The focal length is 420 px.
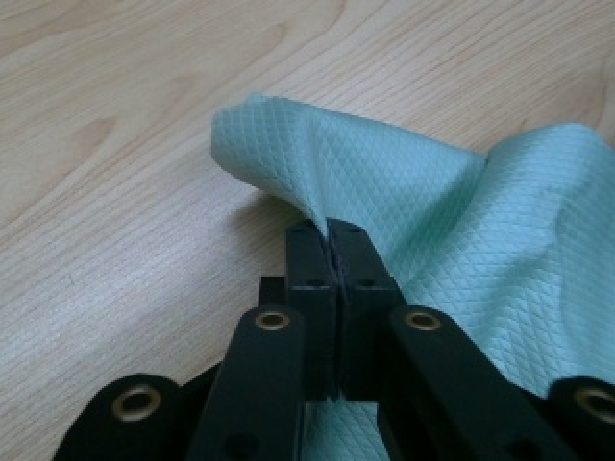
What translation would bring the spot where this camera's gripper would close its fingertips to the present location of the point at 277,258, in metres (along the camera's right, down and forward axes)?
(-0.013, 0.002, 0.030)

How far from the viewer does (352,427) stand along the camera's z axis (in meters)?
0.090

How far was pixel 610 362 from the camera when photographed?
12.0cm

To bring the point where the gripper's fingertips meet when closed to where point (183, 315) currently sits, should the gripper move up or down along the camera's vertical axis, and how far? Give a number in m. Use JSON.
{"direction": "down", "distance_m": 0.020}

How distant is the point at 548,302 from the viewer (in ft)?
0.338

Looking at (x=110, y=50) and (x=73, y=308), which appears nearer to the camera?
(x=73, y=308)

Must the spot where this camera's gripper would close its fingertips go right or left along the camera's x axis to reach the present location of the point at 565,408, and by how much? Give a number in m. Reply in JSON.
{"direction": "right", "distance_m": 0.031}

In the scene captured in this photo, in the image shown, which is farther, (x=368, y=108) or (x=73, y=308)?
(x=368, y=108)

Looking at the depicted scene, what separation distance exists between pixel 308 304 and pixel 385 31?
0.495 feet

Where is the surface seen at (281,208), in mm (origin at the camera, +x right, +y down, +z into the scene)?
(-10, -8, 150)

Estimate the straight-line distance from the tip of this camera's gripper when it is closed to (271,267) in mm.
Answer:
32

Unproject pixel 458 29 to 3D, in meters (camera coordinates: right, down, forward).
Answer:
(0.067, -0.090, 0.190)

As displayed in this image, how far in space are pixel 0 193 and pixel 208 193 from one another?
0.073m

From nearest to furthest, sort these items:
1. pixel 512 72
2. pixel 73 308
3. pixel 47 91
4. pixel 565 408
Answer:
1. pixel 565 408
2. pixel 73 308
3. pixel 47 91
4. pixel 512 72

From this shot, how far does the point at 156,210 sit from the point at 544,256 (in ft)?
0.392

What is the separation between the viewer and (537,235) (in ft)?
0.368

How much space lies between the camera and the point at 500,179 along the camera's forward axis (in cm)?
12.3

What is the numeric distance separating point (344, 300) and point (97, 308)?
9.2 centimetres

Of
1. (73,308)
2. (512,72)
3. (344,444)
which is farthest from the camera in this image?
(512,72)

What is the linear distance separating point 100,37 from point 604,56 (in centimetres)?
21.9

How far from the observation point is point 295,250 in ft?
0.303

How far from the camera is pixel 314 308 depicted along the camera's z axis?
7.9cm

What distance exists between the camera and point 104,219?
0.141 metres

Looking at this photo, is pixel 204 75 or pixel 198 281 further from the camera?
pixel 204 75

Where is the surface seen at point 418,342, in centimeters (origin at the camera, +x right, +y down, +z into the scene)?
(1.7, 1.7, 6.6)

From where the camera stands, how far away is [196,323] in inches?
5.23

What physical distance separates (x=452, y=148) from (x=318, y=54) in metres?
0.076
